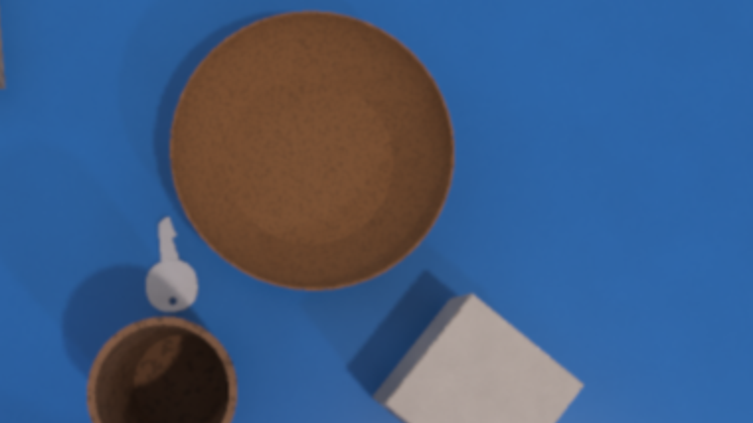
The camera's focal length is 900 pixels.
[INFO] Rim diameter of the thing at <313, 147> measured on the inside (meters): 0.128
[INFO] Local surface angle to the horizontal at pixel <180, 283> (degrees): 0
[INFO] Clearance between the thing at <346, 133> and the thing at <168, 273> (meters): 0.025
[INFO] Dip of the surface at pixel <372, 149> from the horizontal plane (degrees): 0
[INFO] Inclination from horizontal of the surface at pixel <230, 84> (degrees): 45
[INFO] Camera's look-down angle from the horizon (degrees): 79
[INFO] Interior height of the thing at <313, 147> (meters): 0.029
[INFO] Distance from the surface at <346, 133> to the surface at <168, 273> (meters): 0.110
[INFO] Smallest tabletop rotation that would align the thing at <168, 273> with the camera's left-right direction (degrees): 84
